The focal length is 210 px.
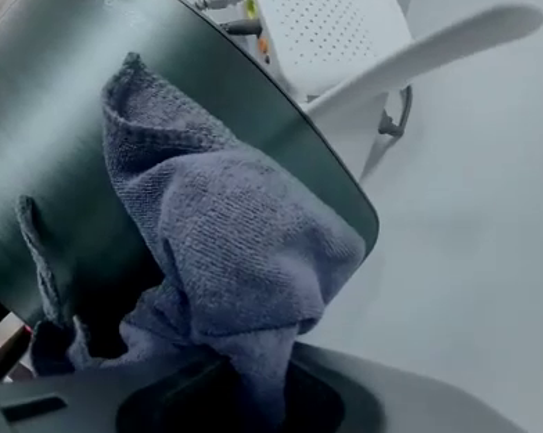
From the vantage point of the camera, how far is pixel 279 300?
8.2 cm

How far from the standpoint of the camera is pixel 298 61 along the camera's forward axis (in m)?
0.099

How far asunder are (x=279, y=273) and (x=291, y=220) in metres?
0.023

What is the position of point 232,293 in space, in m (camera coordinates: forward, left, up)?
(0.079, 0.016, -0.031)

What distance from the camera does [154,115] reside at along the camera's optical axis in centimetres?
7.8

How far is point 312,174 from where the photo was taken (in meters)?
0.097

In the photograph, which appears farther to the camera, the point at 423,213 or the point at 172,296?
the point at 423,213

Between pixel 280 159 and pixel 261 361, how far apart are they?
0.285ft

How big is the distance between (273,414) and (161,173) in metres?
0.120

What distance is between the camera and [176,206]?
0.079 metres

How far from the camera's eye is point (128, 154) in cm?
7.7

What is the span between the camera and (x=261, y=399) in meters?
0.074

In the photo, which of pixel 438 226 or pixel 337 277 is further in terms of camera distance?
pixel 438 226

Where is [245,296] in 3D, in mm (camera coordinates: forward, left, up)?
(80, 10, -32)

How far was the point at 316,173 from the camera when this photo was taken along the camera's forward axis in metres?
0.098

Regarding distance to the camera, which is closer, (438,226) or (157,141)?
(157,141)

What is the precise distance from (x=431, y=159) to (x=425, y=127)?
4.4 centimetres

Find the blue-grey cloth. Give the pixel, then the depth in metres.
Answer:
(226, 231), 0.079 metres
